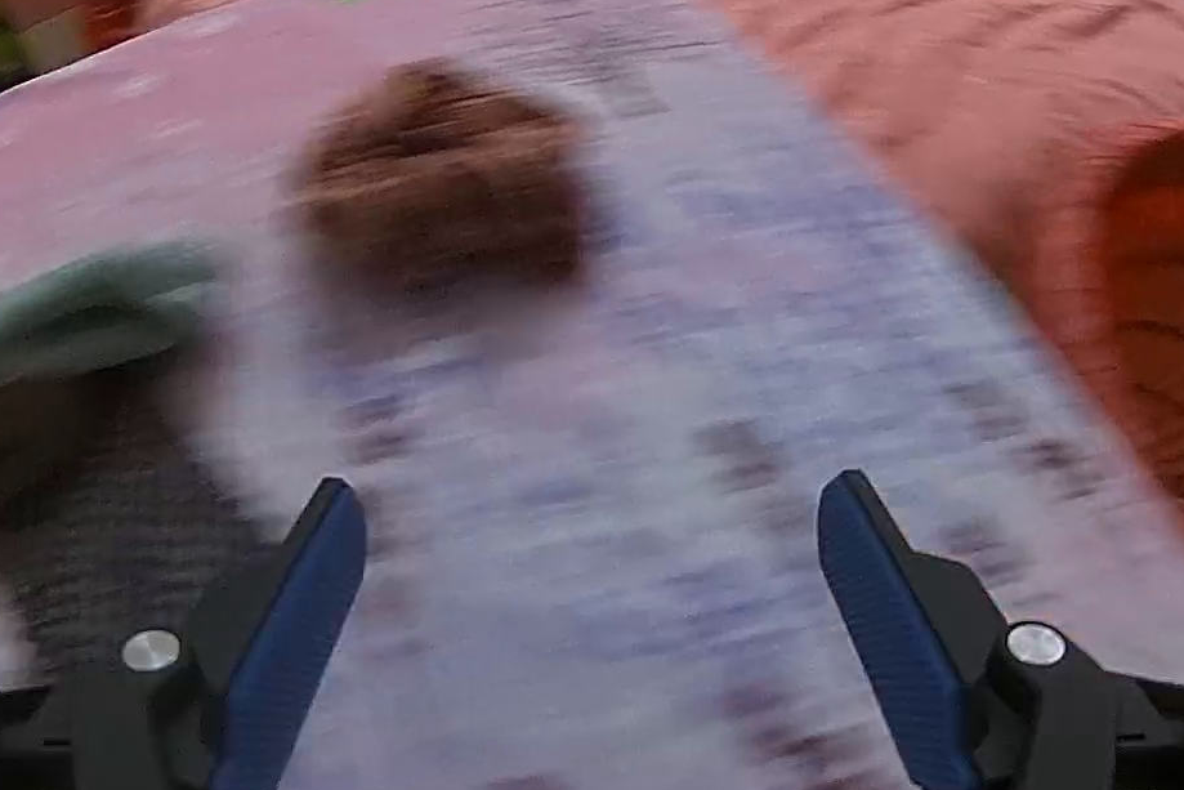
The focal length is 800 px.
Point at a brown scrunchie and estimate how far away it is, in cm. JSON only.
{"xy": [447, 192], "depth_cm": 19.3}
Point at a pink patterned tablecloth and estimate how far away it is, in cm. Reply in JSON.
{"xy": [628, 695], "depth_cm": 13.8}
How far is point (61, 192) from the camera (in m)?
0.249
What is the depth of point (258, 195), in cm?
23.8
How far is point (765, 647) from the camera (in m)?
0.143
